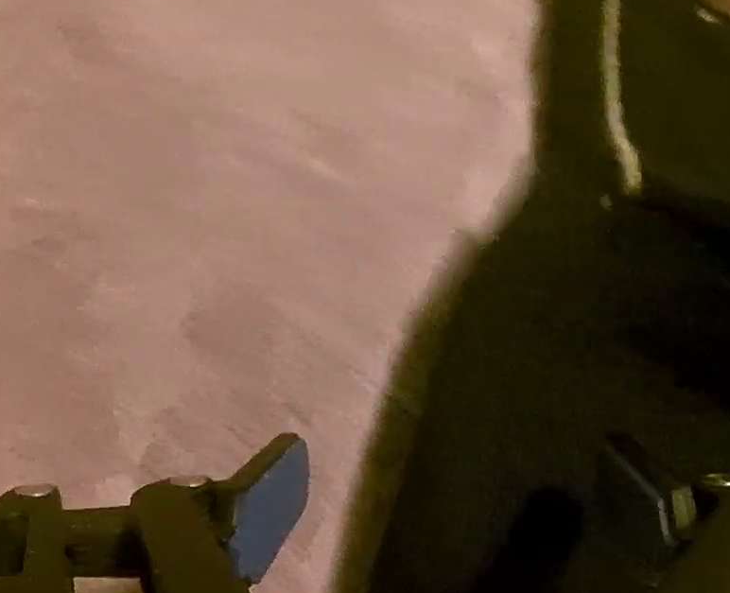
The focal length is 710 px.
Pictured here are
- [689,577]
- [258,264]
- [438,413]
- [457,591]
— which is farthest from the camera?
[258,264]

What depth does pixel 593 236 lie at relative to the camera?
0.249 meters

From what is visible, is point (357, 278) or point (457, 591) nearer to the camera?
point (457, 591)

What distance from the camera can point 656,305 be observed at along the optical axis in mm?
235

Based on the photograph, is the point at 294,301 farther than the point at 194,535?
Yes

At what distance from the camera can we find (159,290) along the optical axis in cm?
21.2

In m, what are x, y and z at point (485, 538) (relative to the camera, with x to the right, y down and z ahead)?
(0.030, 0.063, 0.175)

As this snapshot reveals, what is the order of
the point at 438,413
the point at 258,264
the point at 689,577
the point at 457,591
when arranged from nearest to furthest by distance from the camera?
the point at 689,577, the point at 457,591, the point at 438,413, the point at 258,264

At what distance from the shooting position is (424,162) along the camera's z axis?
0.935ft

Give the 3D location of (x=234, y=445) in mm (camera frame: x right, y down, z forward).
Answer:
(-37, 41, 192)

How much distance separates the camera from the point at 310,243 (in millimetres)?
240

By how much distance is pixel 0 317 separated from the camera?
19.1cm

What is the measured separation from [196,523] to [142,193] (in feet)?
0.540

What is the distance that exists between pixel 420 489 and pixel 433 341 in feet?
0.193

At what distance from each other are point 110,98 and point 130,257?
0.077m

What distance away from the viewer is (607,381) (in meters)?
0.214

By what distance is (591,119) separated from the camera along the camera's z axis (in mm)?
296

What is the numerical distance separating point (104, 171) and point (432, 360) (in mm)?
129

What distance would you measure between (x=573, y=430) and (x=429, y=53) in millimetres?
211

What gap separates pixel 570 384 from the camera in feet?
0.688

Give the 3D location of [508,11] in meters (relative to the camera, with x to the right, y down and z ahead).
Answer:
(0.081, -0.166, 0.384)

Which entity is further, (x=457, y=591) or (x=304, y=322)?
(x=304, y=322)

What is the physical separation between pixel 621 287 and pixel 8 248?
20.6 cm
